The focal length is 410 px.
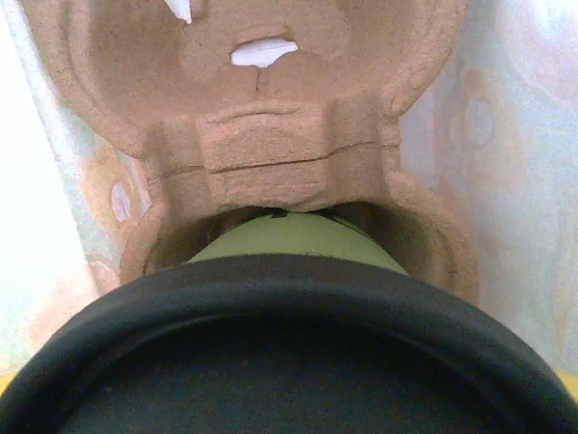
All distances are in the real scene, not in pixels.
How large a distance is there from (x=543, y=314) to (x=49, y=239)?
0.668ft

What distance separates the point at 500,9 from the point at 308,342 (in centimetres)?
12.7

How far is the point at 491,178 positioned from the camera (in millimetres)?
148

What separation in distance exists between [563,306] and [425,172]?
79mm

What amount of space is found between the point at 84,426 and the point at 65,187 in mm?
125

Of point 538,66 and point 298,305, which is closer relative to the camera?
point 298,305

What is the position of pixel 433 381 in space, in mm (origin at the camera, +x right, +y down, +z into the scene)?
(21, 24, 59)

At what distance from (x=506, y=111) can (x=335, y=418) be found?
0.127m

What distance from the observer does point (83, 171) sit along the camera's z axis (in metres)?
0.155

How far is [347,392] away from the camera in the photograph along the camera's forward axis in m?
0.054

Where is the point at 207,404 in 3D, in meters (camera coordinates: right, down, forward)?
(-0.011, 0.025, 0.053)

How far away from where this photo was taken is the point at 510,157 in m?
0.146

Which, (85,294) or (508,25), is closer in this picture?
(508,25)

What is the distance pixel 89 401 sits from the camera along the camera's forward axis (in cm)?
5.9

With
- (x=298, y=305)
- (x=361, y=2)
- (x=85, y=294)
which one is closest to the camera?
(x=298, y=305)

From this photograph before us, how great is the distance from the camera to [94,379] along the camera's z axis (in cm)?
6.1

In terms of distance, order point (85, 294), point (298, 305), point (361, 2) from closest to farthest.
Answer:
point (298, 305)
point (361, 2)
point (85, 294)

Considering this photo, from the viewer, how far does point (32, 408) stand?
0.061 m

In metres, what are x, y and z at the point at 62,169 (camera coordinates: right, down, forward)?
(-0.089, -0.019, 0.155)

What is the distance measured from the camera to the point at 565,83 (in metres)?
0.137

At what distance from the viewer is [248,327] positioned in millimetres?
60

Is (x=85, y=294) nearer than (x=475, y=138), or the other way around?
(x=475, y=138)
